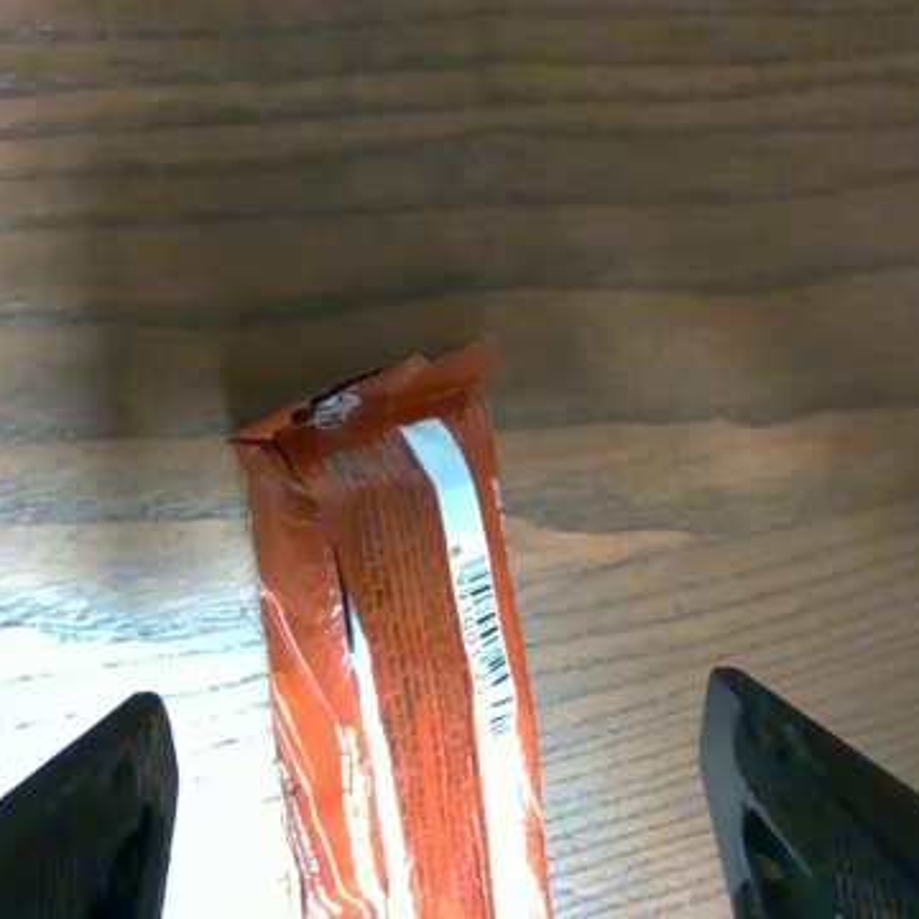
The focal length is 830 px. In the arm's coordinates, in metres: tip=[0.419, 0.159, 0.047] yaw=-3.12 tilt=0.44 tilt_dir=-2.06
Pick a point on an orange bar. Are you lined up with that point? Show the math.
Orange bar: at (376, 690)
Where the gripper would land: (374, 683)
Error right in the image ~ 0.001 m
Error up in the image ~ -0.001 m
Image right, in the arm's axes = (cos(yaw), sin(yaw)) = (cos(-3.12), sin(-3.12)) = (-1.000, -0.022)
Image up, in the arm's axes = (-sin(yaw), cos(yaw)) = (0.022, -1.000)
Move = error right * image right + error up * image up = 0.001 * (-1.000, -0.022) + (-0.001) * (0.022, -1.000) = (-0.001, 0.001) m
New position = tip + move = (0.419, 0.159) + (-0.001, 0.001) = (0.418, 0.160) m
Distance to move = sqrt((-0.001)**2 + 0.001**2) = 0.001 m
Lined up (within 0.02 m)? 0.001 < 0.02, so yes
